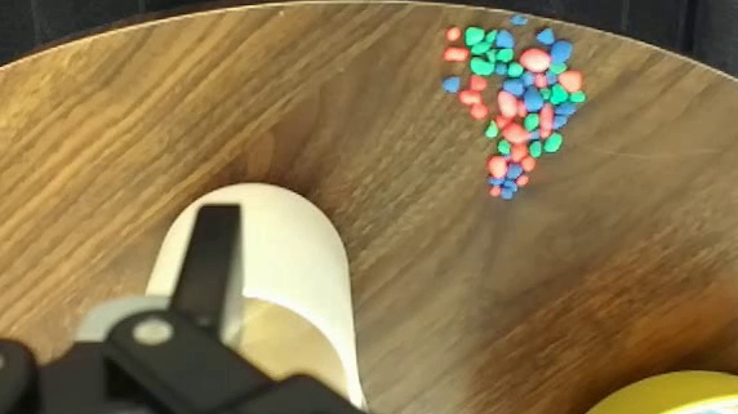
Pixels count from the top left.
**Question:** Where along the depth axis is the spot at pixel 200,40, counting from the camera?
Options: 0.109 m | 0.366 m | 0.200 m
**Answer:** 0.366 m

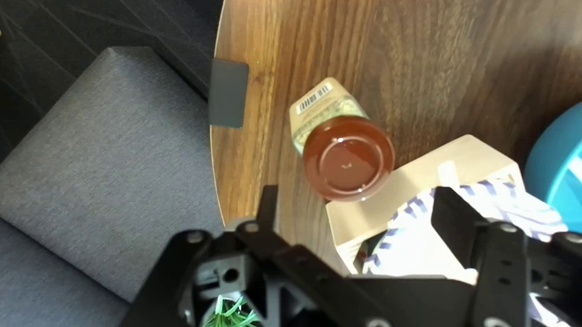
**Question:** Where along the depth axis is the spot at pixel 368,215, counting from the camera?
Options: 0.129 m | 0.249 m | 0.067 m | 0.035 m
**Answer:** 0.249 m

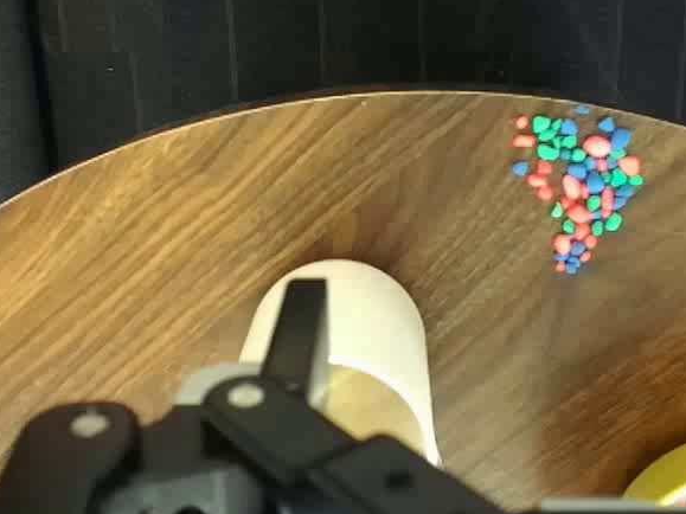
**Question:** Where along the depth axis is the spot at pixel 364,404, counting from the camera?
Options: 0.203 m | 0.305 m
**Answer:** 0.305 m

